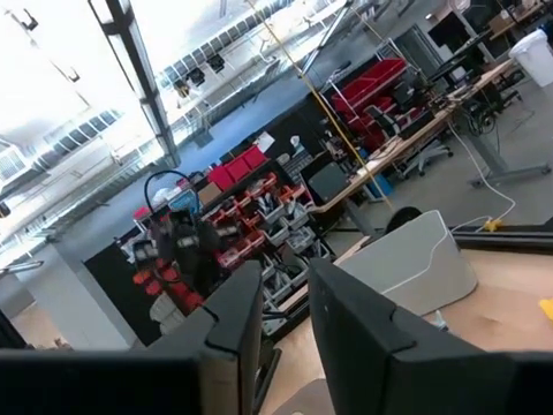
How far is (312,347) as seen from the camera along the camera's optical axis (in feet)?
2.095

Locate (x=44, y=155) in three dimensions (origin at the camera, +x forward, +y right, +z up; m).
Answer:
(3.456, -2.264, 0.512)

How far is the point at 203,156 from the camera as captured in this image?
4.647m

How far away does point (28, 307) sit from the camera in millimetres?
4271

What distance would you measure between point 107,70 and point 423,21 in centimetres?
355.1

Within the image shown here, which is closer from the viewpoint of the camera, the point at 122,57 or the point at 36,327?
the point at 122,57

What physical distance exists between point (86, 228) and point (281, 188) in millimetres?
3138

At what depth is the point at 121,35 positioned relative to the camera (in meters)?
2.700

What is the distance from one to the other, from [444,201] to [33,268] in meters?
4.678

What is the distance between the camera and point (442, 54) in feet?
14.174

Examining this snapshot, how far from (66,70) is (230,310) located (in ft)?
11.928

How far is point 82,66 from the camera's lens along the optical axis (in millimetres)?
3124

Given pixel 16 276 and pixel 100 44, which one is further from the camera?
pixel 16 276

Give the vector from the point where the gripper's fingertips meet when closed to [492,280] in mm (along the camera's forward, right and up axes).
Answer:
(382, 270, -73)

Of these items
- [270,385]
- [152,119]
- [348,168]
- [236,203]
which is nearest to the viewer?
[270,385]

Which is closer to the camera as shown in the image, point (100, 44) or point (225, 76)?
point (100, 44)

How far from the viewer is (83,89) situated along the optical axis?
3388 mm

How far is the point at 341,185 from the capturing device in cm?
248.2

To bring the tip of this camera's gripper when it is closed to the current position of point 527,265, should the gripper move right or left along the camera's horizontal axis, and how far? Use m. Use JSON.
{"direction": "right", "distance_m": 0.300}

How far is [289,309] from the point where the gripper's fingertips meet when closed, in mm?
739

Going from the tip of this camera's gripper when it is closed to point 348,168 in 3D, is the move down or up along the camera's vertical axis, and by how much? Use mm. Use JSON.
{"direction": "up", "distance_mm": 299}

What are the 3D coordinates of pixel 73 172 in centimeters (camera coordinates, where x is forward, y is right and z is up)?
(404.3, -230.3, 39.8)

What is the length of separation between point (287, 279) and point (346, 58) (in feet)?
10.959

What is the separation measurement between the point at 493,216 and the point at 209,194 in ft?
6.338

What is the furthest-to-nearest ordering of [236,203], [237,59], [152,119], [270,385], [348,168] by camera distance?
[237,59] → [152,119] → [348,168] → [236,203] → [270,385]

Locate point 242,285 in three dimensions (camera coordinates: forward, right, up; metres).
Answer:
(0.085, -0.008, -0.018)

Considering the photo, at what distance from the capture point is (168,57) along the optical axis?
375.5 centimetres
